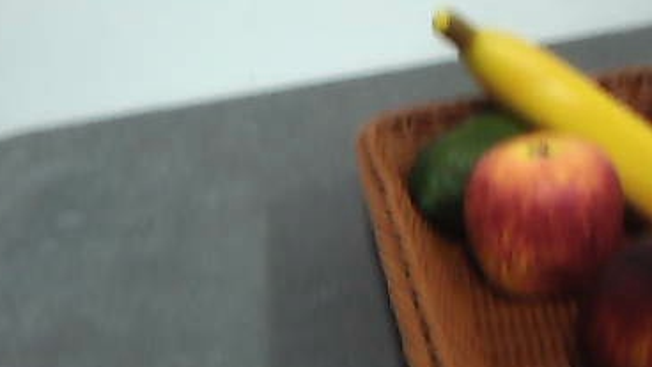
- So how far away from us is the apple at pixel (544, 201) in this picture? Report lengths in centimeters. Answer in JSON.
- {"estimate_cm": 33.2}
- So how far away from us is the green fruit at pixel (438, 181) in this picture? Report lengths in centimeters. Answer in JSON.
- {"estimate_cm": 40.0}
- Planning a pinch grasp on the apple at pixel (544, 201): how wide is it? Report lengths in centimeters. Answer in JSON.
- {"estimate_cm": 6.6}
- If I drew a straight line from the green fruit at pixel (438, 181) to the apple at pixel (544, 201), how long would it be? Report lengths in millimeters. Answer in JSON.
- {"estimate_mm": 77}
